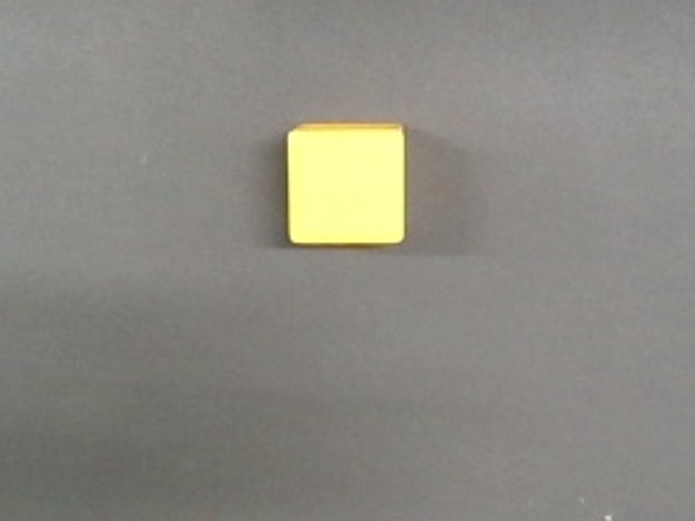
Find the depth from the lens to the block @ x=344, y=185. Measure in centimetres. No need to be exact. 43 cm
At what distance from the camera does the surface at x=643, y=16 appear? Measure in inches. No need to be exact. 18 in
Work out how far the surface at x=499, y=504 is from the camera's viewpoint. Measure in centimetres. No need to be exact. 50 cm
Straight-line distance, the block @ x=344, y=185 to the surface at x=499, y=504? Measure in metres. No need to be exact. 0.19 m
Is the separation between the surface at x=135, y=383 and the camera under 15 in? No
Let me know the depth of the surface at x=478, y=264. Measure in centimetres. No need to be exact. 48 cm
